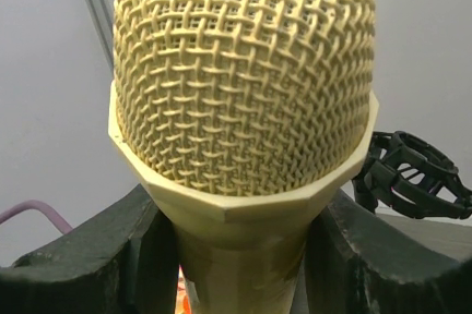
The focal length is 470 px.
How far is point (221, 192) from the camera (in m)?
0.078
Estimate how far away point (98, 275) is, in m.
0.064
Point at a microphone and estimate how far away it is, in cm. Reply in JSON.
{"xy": [243, 101], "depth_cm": 7.1}
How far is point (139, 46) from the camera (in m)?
0.074
